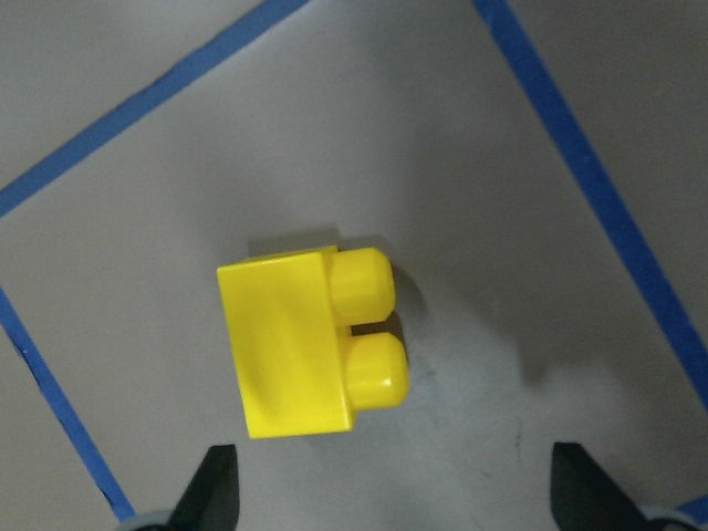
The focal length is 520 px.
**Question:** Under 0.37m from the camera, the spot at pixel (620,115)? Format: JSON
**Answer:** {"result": true}

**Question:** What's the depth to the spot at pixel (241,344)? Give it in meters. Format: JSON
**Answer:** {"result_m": 0.182}

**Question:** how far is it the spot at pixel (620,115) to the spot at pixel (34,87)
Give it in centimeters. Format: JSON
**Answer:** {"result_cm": 23.0}

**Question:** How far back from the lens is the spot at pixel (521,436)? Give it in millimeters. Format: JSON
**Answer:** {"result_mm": 204}

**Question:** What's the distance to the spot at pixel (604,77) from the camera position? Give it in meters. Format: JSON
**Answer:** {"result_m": 0.178}

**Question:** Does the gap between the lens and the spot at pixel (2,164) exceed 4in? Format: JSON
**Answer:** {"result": true}

